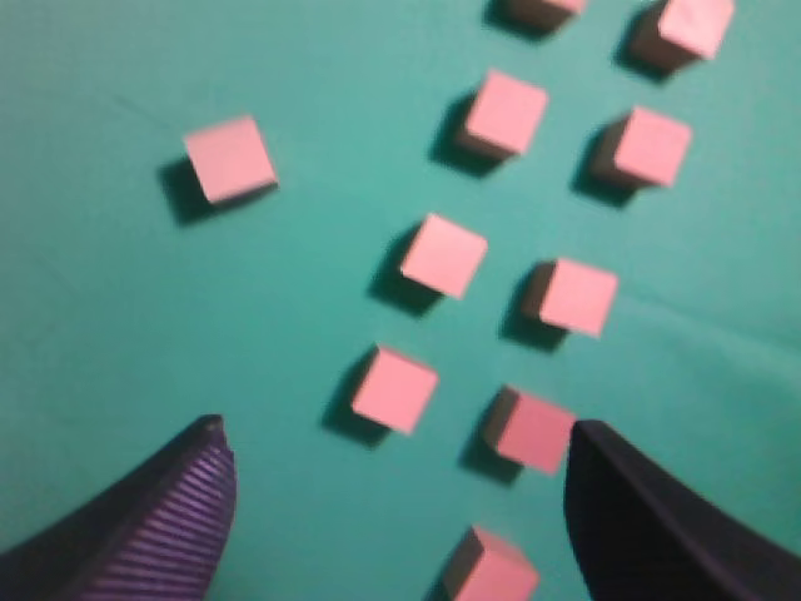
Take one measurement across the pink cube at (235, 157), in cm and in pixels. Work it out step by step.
Real span: about 3.5 cm
Endpoints: (196, 172), (265, 147)
Apparent span = sqrt((265 - 196)^2 + (172 - 147)^2) = 73 px
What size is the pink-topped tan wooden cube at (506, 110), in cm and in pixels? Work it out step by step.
Real span: about 4.1 cm
Endpoints: (488, 155), (520, 80)
Apparent span = sqrt((520 - 488)^2 + (155 - 80)^2) = 82 px
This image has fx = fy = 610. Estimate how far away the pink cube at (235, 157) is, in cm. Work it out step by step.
Depth = focal length * real span / apparent span = 610 * 3.5 / 73 = 29.2 cm
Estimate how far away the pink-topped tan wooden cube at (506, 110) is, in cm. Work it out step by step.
Depth = focal length * real span / apparent span = 610 * 4.1 / 82 = 30.5 cm
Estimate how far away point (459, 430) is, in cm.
35.8
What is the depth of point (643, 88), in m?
0.352
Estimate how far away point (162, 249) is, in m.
0.332
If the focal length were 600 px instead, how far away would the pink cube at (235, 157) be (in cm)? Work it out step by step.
Depth = focal length * real span / apparent span = 600 * 3.5 / 73 = 28.8 cm
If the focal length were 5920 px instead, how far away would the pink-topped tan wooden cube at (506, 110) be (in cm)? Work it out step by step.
Depth = focal length * real span / apparent span = 5920 * 4.1 / 82 = 296.0 cm
